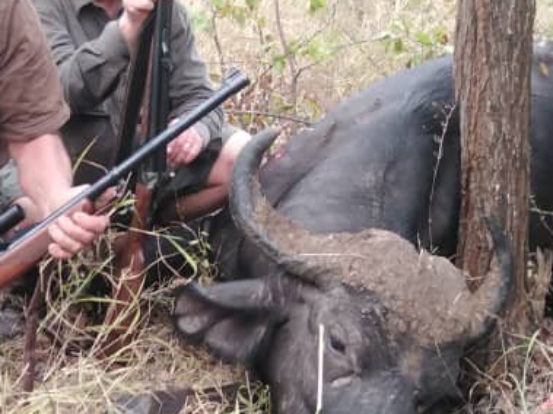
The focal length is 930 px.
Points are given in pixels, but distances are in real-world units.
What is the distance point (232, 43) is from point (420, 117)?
3.31 meters

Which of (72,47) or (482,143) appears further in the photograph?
(72,47)

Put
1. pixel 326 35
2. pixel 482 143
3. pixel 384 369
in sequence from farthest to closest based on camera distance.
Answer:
1. pixel 326 35
2. pixel 482 143
3. pixel 384 369

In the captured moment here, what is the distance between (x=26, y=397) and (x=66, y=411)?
178mm

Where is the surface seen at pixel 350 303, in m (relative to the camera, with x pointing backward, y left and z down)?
(-2.84, -0.22, 0.29)

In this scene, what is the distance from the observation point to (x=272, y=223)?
125 inches

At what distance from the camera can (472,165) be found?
329 cm

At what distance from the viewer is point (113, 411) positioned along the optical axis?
9.30 feet

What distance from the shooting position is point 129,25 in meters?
3.75

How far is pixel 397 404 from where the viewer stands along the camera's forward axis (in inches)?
105

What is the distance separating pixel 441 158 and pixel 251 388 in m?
1.15

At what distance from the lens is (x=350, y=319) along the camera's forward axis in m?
2.80

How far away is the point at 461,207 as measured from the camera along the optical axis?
341 cm

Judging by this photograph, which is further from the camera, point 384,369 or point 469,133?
point 469,133

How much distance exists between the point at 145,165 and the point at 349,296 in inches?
39.5

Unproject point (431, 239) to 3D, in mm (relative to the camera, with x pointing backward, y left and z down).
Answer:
(-3501, -565, 120)

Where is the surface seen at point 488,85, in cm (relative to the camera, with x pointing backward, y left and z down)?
(-317, -70, -41)

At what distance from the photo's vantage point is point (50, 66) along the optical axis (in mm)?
3409

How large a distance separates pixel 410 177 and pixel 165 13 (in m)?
1.13

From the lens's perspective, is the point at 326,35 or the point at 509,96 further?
the point at 326,35

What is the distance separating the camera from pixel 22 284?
3862 mm

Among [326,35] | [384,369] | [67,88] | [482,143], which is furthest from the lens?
[326,35]

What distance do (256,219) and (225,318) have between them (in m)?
0.35
